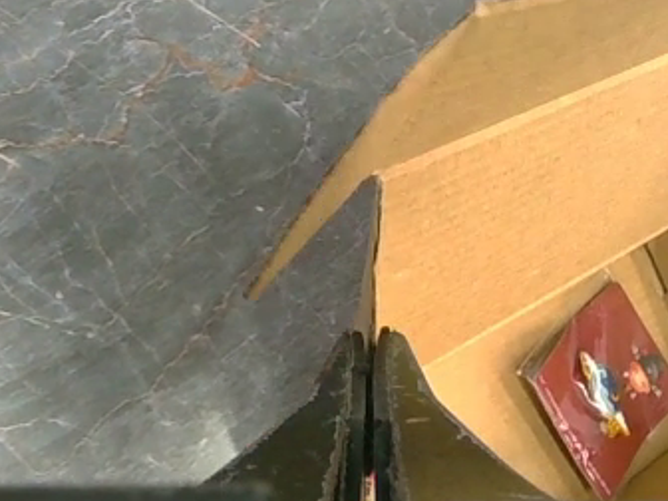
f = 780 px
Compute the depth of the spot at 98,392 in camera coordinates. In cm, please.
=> About 23.7 centimeters from the camera.
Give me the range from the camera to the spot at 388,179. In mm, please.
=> About 147 millimeters from the camera.
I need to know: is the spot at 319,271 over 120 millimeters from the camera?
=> Yes
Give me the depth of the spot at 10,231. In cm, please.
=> 23.4 centimeters from the camera.
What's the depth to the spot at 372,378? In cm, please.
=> Somewhere near 12.2 centimeters.
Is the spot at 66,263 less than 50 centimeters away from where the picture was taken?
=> Yes
